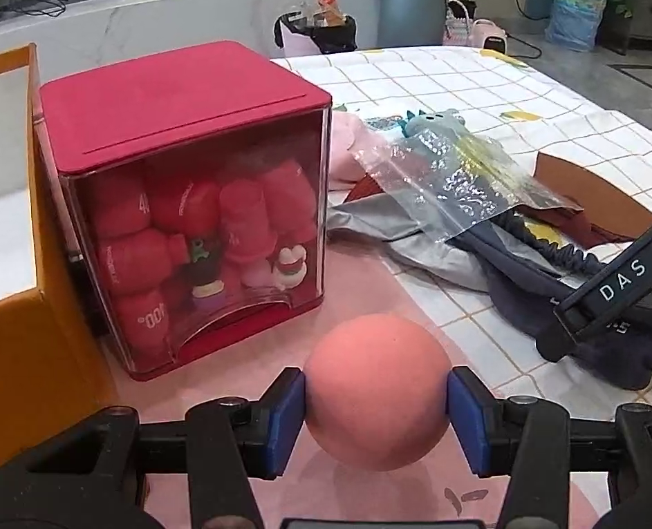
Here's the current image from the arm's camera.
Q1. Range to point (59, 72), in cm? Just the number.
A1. 141.0

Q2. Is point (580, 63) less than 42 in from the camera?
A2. No

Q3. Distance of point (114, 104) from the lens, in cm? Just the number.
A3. 20.8

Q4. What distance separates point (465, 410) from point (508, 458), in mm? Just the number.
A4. 23

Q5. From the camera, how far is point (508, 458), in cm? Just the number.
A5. 9.8

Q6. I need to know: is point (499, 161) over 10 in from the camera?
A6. Yes

